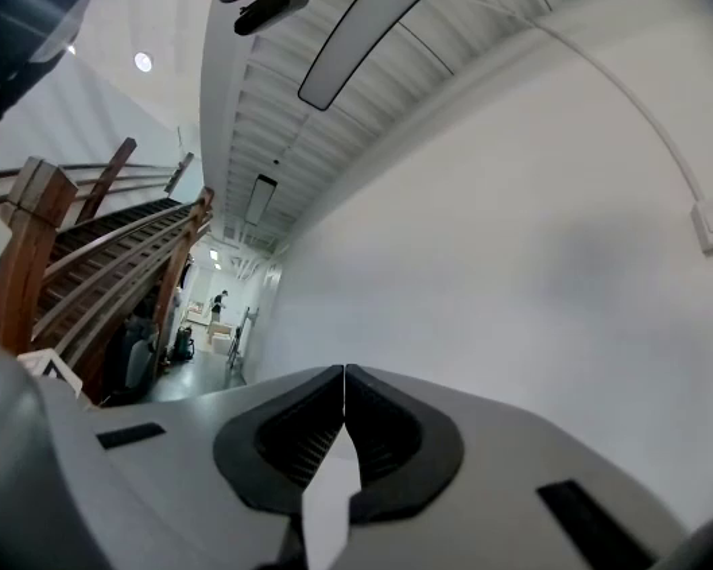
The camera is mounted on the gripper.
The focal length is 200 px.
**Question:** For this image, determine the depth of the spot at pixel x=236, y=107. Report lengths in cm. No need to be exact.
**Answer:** It's 112 cm away.

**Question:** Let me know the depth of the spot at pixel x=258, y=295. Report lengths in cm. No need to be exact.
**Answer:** That's 359 cm.

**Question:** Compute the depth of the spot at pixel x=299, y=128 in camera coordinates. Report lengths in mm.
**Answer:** The camera is 1357 mm from the spot at pixel x=299, y=128.

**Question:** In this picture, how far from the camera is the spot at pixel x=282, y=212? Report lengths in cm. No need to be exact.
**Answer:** The camera is 281 cm from the spot at pixel x=282, y=212.

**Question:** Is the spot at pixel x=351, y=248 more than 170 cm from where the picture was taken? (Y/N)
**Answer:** N.

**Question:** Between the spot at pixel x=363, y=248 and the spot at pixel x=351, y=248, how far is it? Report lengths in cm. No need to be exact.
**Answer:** Around 14 cm.

